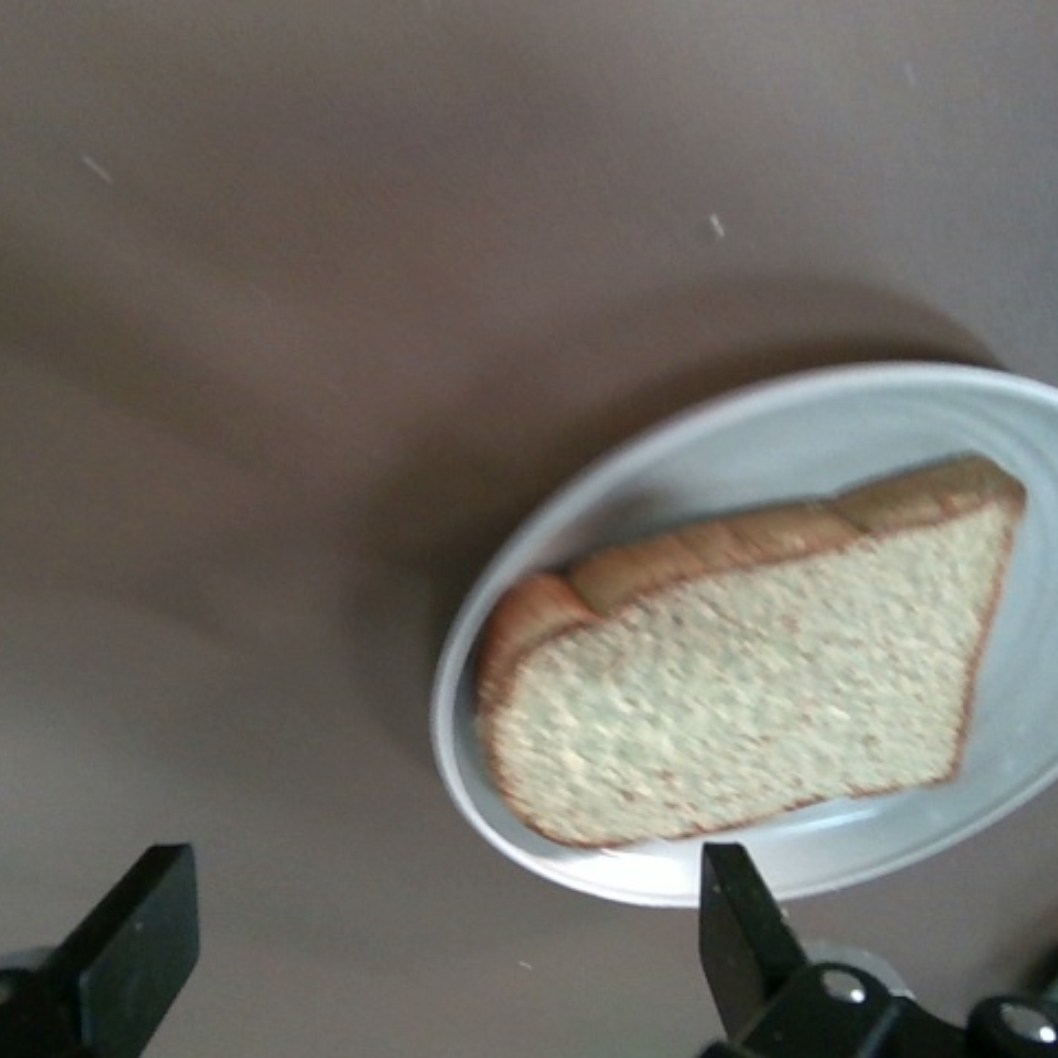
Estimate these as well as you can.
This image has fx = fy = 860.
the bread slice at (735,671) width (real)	13.9 cm
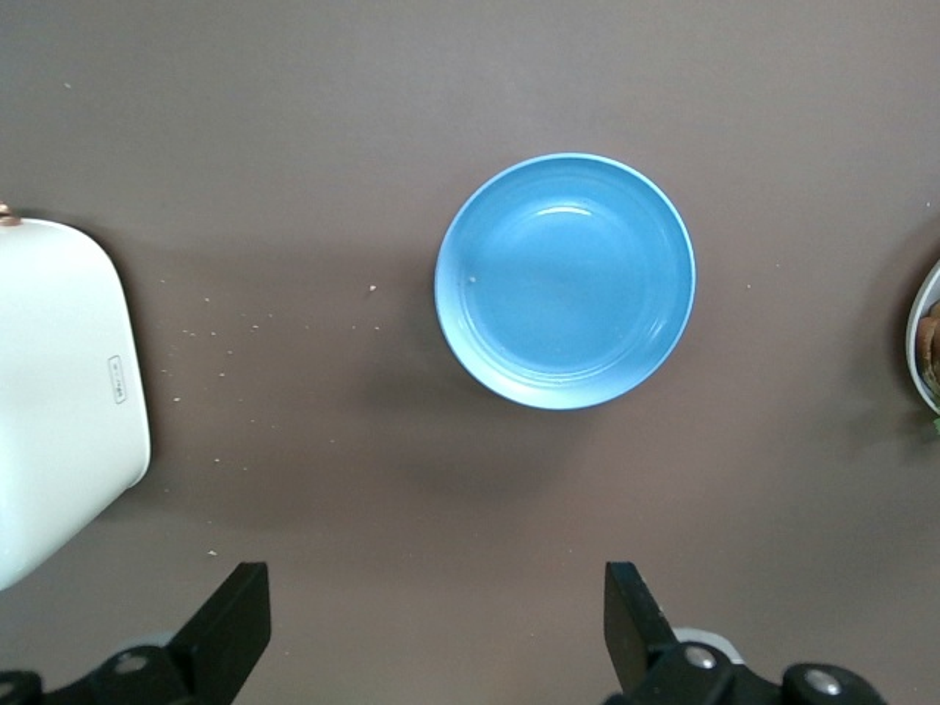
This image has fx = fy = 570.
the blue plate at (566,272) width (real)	19.7 cm
